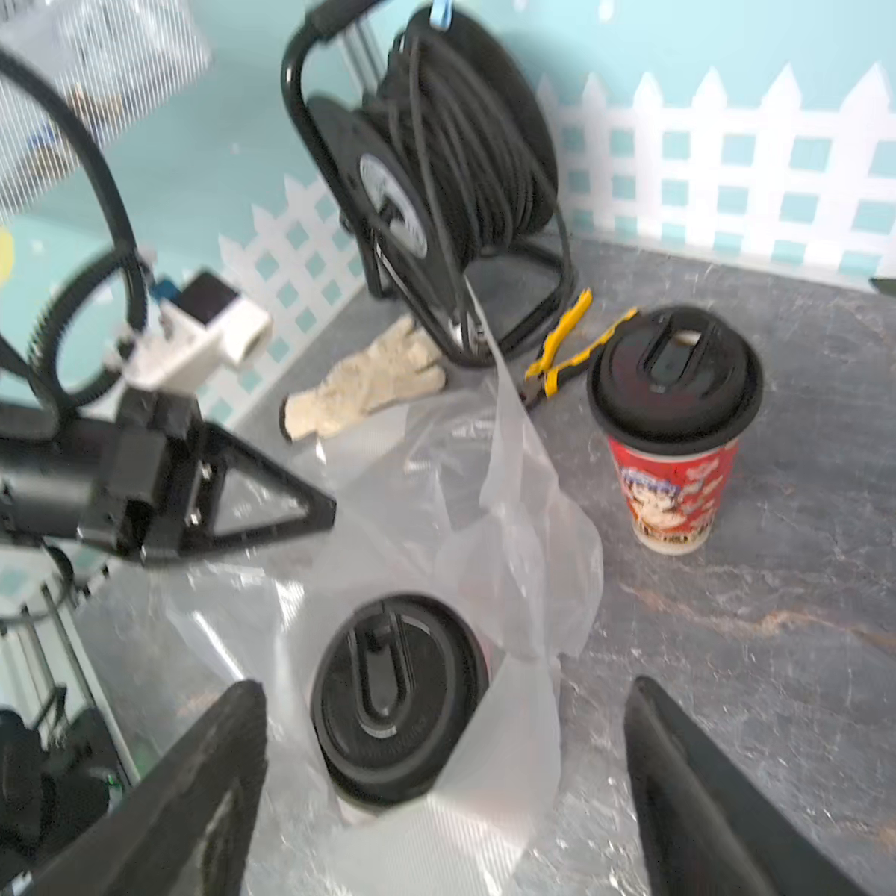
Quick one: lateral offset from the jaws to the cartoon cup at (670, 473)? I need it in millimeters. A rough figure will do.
right by 125 millimeters
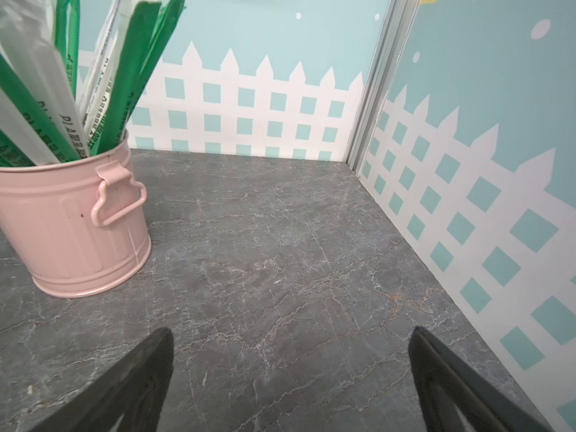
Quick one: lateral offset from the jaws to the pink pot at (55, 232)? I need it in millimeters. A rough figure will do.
left by 163 millimeters
